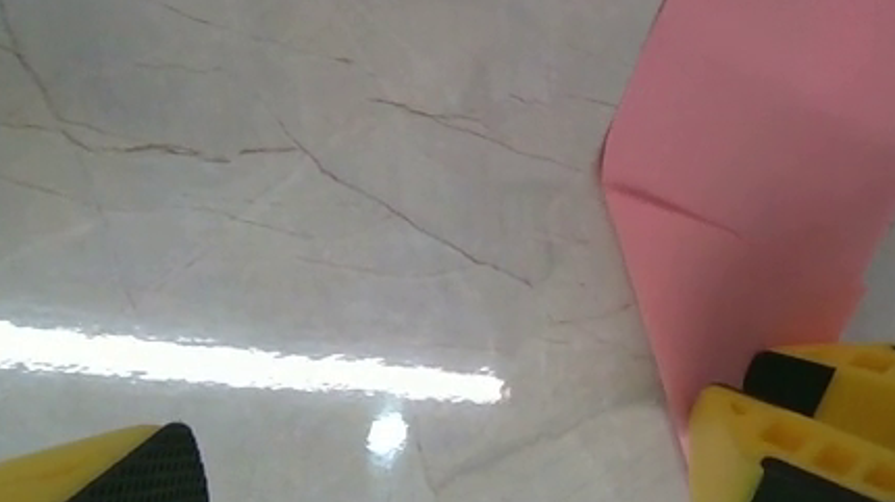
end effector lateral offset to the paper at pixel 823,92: 7 cm to the right
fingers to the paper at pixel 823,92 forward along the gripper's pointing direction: 12 cm
